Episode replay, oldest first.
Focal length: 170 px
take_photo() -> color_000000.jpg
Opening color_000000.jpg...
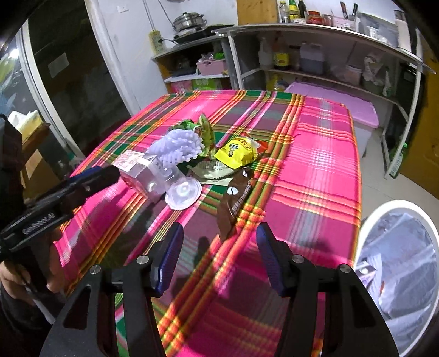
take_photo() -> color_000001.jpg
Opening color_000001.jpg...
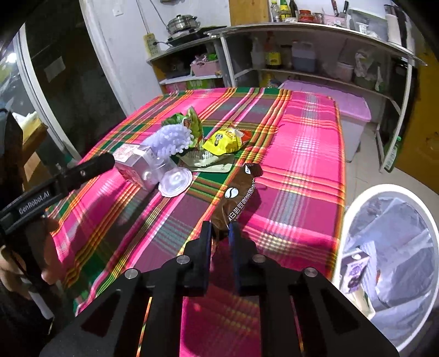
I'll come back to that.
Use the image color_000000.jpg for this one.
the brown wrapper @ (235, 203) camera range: 16.4 cm.
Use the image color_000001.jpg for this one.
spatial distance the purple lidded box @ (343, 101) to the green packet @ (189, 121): 87.4 cm.
